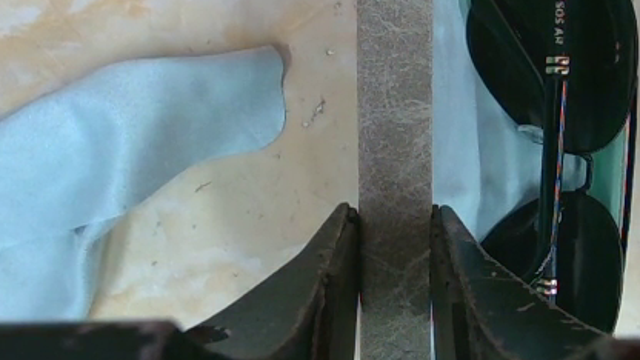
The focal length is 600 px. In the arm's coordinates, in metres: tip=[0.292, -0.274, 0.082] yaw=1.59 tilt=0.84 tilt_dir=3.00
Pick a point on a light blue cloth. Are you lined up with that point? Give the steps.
Light blue cloth: at (6, 208)
Going straight down, the gripper lands at: (396, 221)
Gap right in the picture ~ -0.115 m
Gap up in the picture ~ -0.003 m
Picture right, in the arm's axes = (cos(yaw), sin(yaw)) = (cos(1.59), sin(1.59)) = (-0.019, 1.000)
Picture up, in the arm's axes = (-sin(yaw), cos(yaw)) = (-1.000, -0.019)
Move = gap right * picture right + gap up * picture up = -0.115 * (-0.019, 1.000) + (-0.003) * (-1.000, -0.019) = (0.005, -0.115) m
Target = tip + move = (0.292, -0.274) + (0.005, -0.115) = (0.297, -0.389) m
Length of the move = sqrt(0.005**2 + (-0.115)**2) = 0.115 m
Lined up (within 0.02 m)? 0.115 >= 0.02, so no
